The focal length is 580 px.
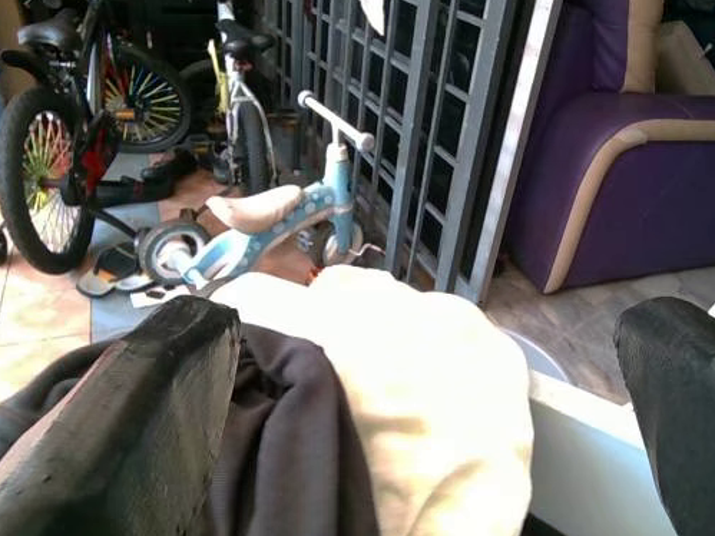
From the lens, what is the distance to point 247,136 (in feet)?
4.926

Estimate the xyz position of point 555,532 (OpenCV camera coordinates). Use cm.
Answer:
(10.4, 13.9, 29.6)

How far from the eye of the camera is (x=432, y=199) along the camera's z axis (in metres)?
1.329

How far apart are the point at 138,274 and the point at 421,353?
4.164 feet

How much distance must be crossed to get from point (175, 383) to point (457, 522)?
20.6 centimetres

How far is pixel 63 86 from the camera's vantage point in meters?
1.484

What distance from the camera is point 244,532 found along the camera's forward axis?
199 millimetres

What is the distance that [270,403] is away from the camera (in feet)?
0.772

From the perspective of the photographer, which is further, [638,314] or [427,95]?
[427,95]

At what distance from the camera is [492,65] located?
1.074m

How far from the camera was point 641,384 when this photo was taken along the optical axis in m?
0.092

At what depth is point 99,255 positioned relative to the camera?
147.8 cm

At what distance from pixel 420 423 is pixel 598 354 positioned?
1.186m

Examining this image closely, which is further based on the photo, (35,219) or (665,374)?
(35,219)

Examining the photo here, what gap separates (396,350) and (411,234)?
1085 millimetres

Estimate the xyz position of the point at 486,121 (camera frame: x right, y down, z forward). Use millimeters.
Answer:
(249, -284, 1118)

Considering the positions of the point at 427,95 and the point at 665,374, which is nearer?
the point at 665,374

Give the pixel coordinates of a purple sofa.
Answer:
[644,134]
